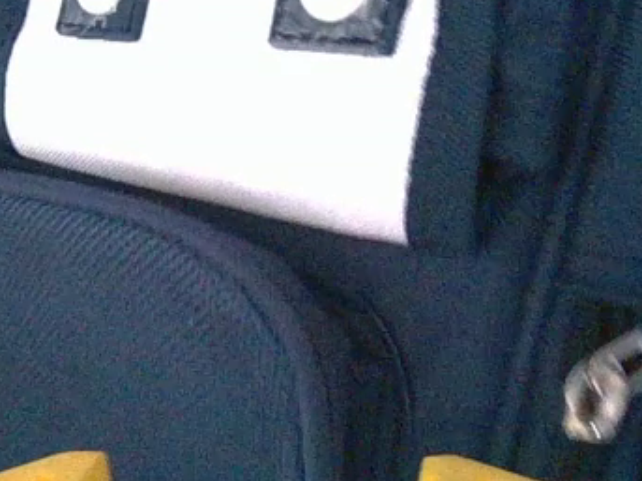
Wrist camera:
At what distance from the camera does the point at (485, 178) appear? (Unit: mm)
It's roughly 130 mm from the lens.
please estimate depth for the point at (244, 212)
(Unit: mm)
It's roughly 158 mm from the lens.
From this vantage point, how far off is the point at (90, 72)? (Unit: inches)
I'd estimate 6.3 in.
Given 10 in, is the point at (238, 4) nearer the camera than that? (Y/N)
Y.
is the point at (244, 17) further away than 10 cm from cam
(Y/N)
Y.
